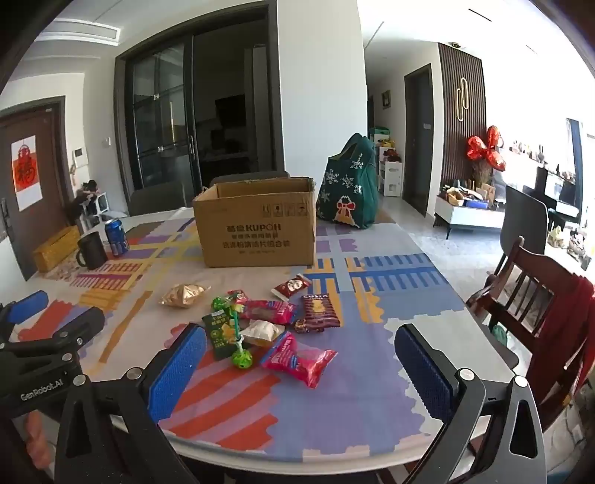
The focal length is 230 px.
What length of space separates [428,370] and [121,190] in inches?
96.43

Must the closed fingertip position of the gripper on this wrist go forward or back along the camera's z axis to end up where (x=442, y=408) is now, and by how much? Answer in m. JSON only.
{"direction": "back", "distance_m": 0.073}

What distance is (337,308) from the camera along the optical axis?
0.347 metres

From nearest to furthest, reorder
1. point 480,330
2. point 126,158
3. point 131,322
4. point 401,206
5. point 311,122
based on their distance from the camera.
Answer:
point 480,330 < point 131,322 < point 311,122 < point 126,158 < point 401,206

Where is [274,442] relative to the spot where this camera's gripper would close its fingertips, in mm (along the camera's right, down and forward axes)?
(-27, 147, 41)

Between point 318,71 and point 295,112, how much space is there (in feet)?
1.186

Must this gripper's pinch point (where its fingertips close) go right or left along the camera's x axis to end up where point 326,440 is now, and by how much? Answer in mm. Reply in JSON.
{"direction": "right", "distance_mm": 24}

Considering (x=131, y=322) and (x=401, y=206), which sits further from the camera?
(x=401, y=206)

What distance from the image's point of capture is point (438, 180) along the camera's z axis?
7.390 feet

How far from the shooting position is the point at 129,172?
63.53 inches

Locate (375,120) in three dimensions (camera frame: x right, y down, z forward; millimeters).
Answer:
(1576, -2881, 4051)

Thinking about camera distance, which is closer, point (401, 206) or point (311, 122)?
point (311, 122)

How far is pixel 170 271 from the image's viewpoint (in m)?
0.459

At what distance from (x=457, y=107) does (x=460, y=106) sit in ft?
0.176

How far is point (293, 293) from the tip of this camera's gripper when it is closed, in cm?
25.1

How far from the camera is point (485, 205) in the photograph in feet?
6.174

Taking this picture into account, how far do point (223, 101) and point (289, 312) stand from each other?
3060 mm

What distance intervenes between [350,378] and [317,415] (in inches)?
2.37

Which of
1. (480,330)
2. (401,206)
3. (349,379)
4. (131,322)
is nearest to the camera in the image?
(349,379)

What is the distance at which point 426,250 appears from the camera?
6.361 feet

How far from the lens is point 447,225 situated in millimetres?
2129

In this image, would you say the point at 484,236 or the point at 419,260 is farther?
the point at 484,236

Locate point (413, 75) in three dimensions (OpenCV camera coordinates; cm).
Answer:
(163.1, -261.0, 223.7)

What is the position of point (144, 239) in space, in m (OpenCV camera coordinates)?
(-0.522, -0.056, 0.638)

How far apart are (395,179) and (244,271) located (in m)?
3.623

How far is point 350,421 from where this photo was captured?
188 millimetres

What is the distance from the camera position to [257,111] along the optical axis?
4.960 feet
